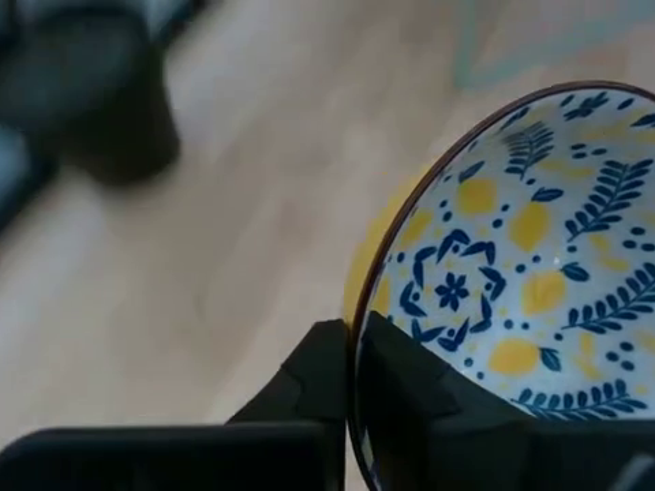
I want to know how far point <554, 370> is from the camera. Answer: around 0.151m
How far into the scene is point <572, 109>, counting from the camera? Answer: around 0.125m
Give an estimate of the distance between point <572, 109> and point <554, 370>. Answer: around 0.084m
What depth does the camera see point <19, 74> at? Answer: around 0.281m
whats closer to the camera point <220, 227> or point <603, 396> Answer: point <603, 396>
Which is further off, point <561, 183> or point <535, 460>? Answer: point <561, 183>
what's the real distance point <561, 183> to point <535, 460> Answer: around 0.126m
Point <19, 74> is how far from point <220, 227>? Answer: around 0.166m
